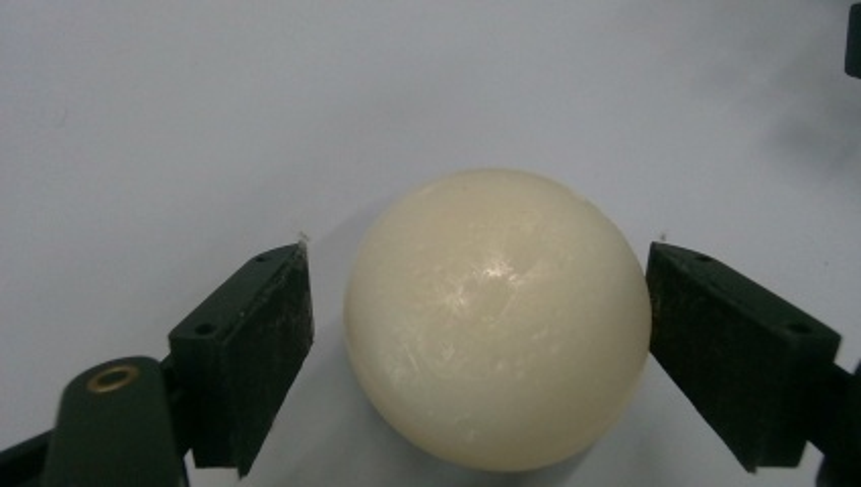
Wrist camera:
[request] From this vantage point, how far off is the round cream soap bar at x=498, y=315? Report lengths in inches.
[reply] 3.4in.
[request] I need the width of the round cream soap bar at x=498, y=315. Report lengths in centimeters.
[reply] 6.4cm.
